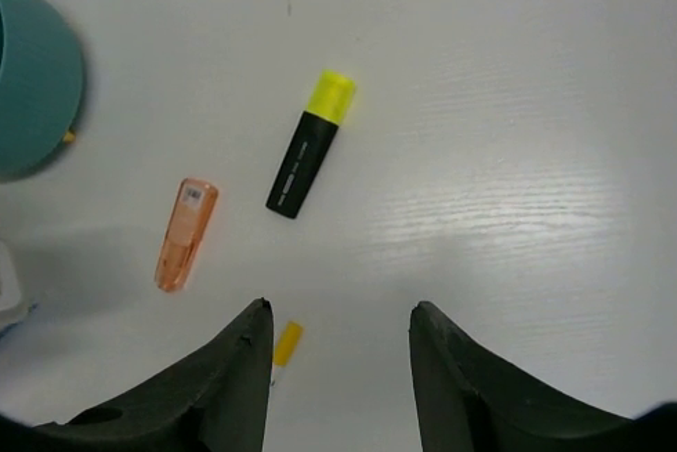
Prompt: Suppose two copies of the orange marker at (195, 202) slid sideways at the same speed in opposite directions. Which way, left or right, is the one that exits the photo last going?
(A) left (B) right
Response: (B)

Prompt: With y pointing up, when moving the mouse from the orange marker at (195, 202) to the black-yellow marker at (321, 119), is the vertical offset negative or positive?
(A) positive (B) negative
Response: (A)

Prompt: If the hand sits mid-frame, which side of it, left or right, has more room to spare because of the orange marker at (195, 202)?
(A) left (B) right
Response: (B)

